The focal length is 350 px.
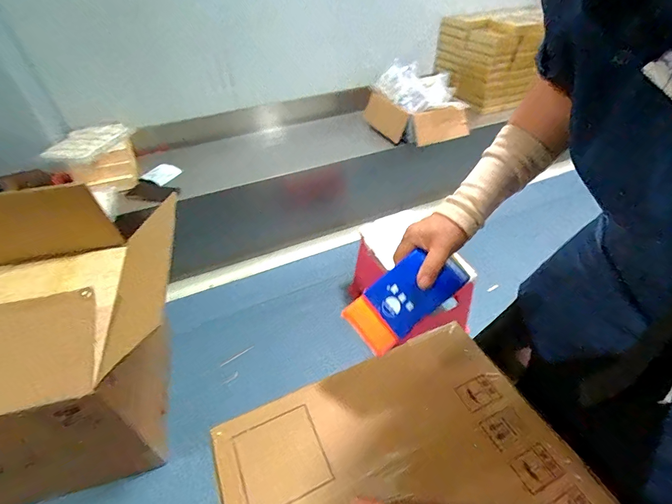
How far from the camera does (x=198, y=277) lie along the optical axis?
129.8cm

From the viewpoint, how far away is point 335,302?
129.6cm

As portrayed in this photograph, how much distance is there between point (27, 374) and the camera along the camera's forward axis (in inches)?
26.56

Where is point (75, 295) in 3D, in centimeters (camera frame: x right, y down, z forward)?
(-52.2, 8.8, 71.1)

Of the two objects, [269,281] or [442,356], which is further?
[269,281]

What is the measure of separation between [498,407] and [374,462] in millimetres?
185

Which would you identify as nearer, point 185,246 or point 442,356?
point 442,356

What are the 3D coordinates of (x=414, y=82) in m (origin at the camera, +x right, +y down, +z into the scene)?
(0.305, -0.655, 1.368)

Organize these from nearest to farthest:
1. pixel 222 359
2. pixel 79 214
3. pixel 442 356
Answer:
pixel 442 356 < pixel 79 214 < pixel 222 359

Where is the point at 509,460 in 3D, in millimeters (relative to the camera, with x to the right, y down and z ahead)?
(215, 257, 438)

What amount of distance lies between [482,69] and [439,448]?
150.6cm

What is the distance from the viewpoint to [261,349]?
45.79 inches

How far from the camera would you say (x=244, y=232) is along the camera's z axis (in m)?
1.308

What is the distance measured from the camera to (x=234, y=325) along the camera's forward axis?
46.49 inches

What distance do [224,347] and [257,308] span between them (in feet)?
0.581

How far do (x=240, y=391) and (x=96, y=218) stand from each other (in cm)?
64.5

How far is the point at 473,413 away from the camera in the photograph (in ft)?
1.564

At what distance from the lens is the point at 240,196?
1218 millimetres

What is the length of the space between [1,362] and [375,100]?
4.844 feet

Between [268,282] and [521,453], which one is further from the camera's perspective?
[268,282]

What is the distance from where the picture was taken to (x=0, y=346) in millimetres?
650

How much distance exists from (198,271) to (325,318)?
49.2 centimetres

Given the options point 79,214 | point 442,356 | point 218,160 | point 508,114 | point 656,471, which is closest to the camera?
point 656,471
